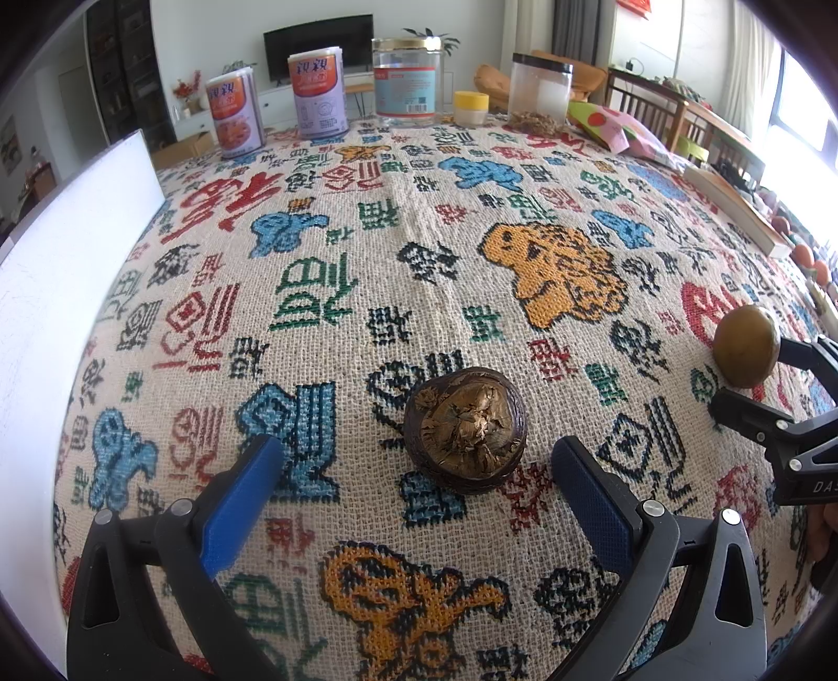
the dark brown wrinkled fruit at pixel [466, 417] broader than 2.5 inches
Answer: no
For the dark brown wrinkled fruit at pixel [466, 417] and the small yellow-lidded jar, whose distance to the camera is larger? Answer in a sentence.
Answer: Checking the dark brown wrinkled fruit at pixel [466, 417] against the small yellow-lidded jar, the farther from the camera turns out to be the small yellow-lidded jar.
